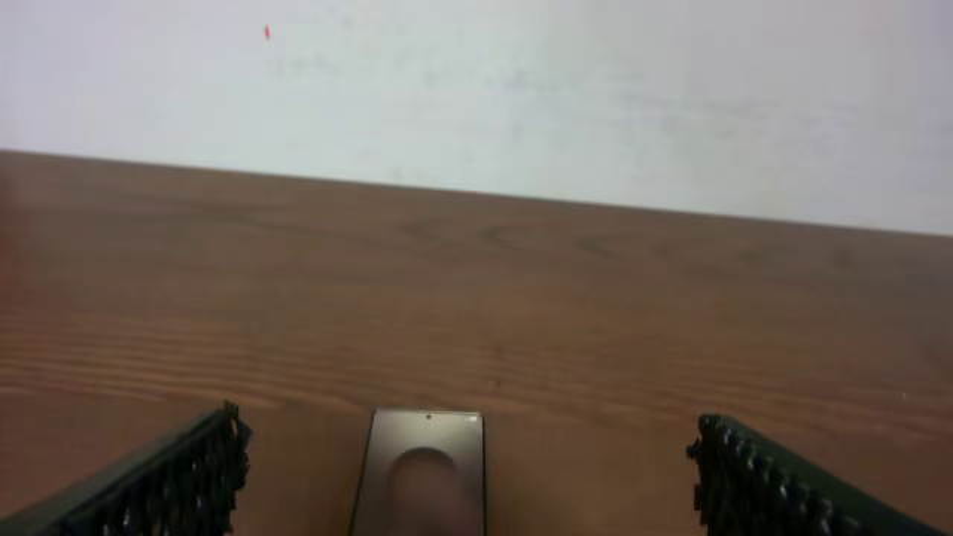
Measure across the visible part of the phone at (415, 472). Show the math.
Physical size ~ 7.6 cm
Endpoints: (362, 472), (484, 472)
Size in pixels = 484 - 362 = 122 px
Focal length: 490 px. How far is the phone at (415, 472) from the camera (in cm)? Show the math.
Depth = focal length * physical size / size in pixels = 490 * 7.6 / 122 = 30.5 cm
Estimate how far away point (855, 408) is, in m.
0.389
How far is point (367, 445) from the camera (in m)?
0.314
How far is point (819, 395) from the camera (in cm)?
39.5
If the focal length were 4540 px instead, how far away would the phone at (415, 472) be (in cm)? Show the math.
Depth = focal length * physical size / size in pixels = 4540 * 7.6 / 122 = 282.8 cm
